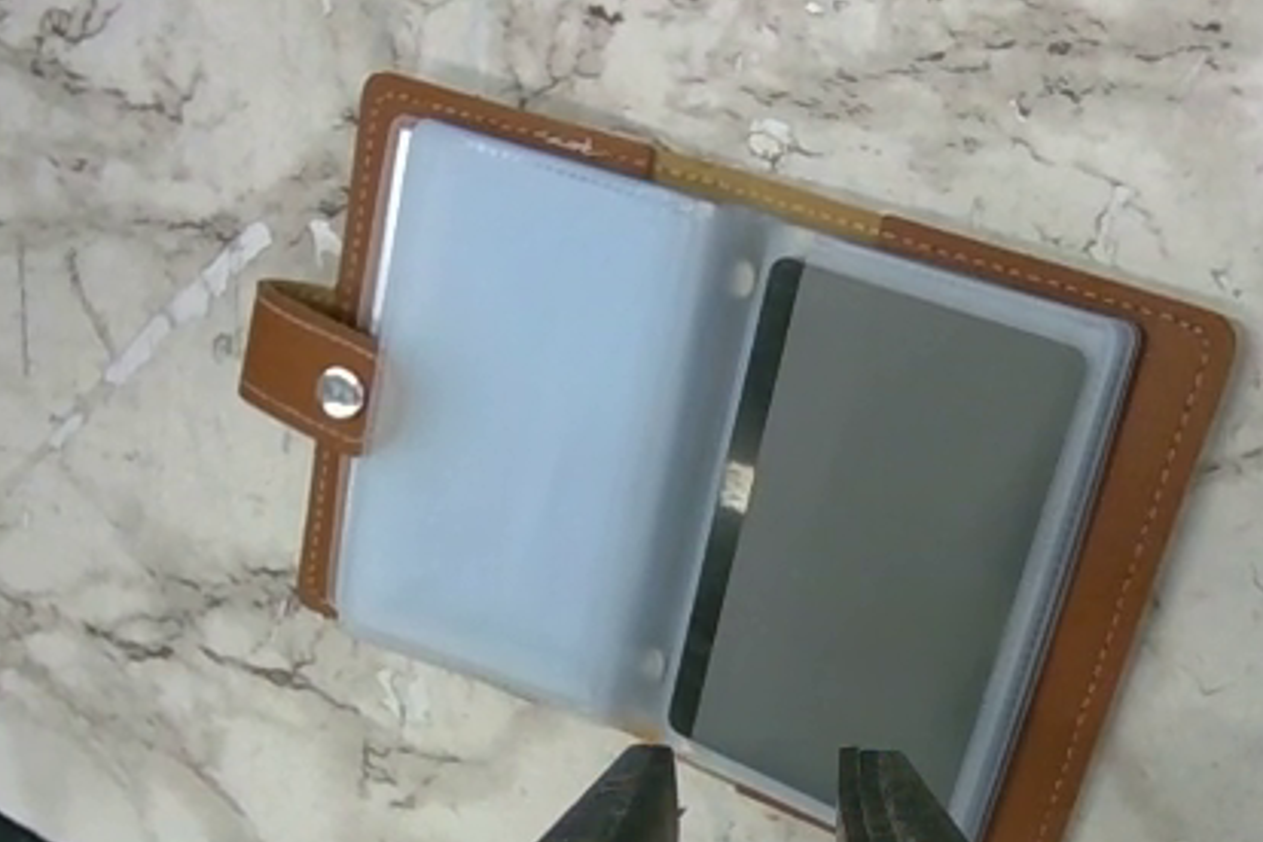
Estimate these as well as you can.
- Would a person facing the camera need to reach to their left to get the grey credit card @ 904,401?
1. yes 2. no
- 1
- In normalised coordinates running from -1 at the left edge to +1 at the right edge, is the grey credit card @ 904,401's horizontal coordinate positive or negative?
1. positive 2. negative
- 1
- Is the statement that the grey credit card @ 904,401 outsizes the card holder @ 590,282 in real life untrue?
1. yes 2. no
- 1
